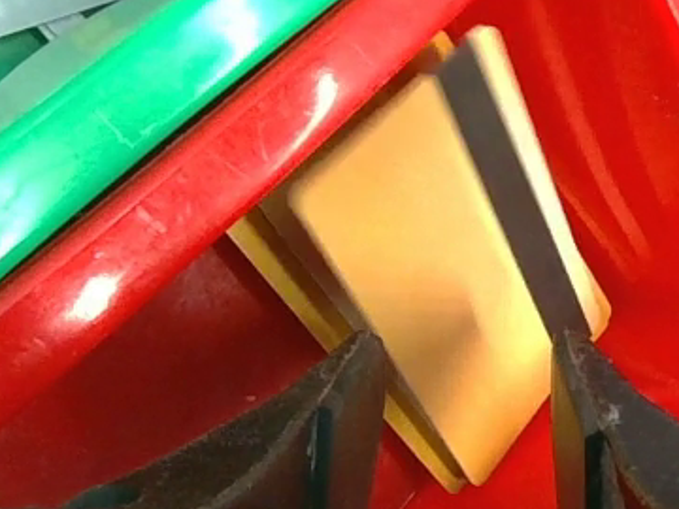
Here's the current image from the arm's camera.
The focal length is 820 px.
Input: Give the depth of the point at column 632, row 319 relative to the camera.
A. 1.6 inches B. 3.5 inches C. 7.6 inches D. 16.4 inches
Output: C
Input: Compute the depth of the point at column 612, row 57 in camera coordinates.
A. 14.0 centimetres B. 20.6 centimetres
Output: A
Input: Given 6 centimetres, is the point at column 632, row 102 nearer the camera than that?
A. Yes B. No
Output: B
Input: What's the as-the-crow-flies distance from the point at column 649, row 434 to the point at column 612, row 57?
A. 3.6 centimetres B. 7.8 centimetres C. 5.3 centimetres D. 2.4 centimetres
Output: B
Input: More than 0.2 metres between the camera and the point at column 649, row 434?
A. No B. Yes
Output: A
